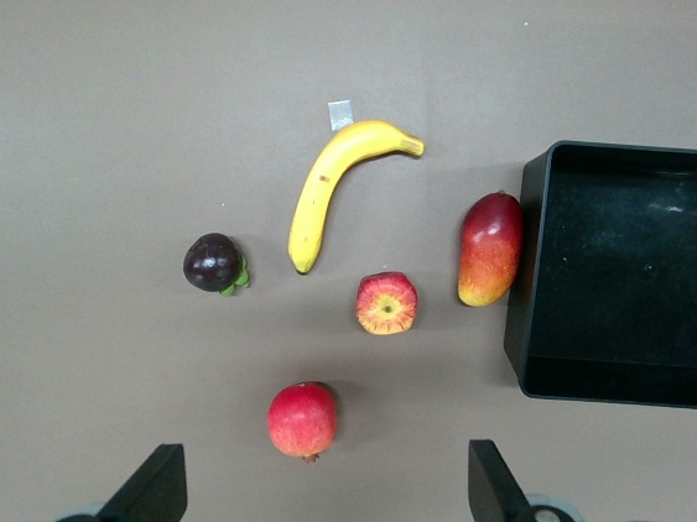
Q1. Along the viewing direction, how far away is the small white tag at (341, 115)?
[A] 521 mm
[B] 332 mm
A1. [A]

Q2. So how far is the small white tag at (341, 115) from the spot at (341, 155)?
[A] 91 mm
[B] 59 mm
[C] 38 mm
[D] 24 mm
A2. [B]

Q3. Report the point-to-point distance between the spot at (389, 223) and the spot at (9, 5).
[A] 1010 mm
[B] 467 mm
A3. [B]

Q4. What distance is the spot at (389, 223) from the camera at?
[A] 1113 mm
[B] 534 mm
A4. [B]

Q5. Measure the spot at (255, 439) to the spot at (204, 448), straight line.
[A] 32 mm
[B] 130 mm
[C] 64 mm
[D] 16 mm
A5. [C]

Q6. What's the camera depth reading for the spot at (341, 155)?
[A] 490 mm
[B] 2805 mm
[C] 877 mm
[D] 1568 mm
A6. [A]

